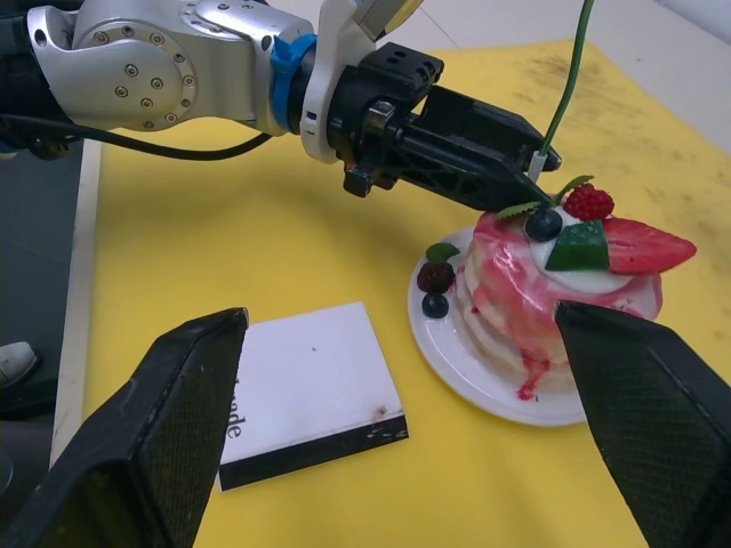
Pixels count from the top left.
From the camera, how far is the spot at (627, 170)? It's roughly 14.3 inches from the lens.
Find the depth of the spot at (344, 217). Looks like 11.6 inches.
Would the spot at (643, 168) be more than 10 inches from the camera in this shot? True or false? True.
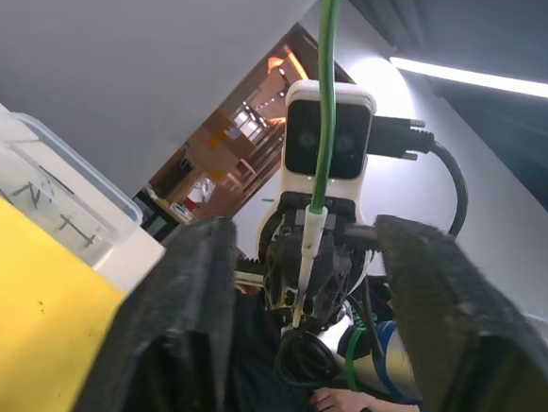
From the camera, how far is the spot at (88, 331)? It's roughly 13.3 inches from the lens.
Find the depth of the spot at (341, 197). Looks like 8.2 inches.
Would the spot at (230, 264) be more than 2 inches from the camera in this shot? True or false? True.
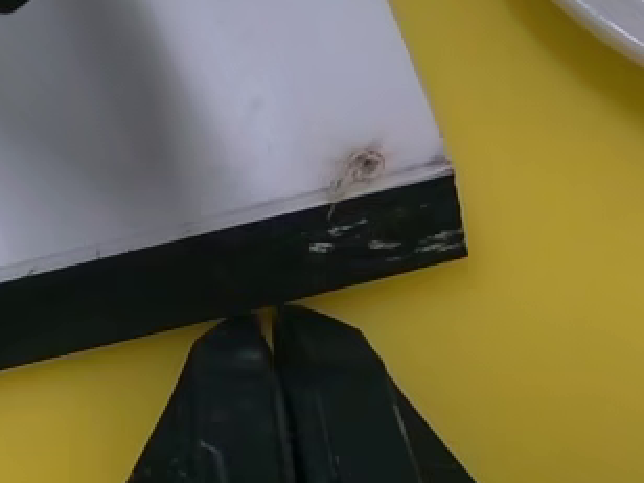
From the camera, how far is the spot at (210, 452)? It's roughly 2.6 inches from the lens.
Find the depth of the spot at (341, 134). Looks like 4.0 inches.
Would the spot at (220, 398) be more than 3.7 inches from the camera in this shot? True or false? False.
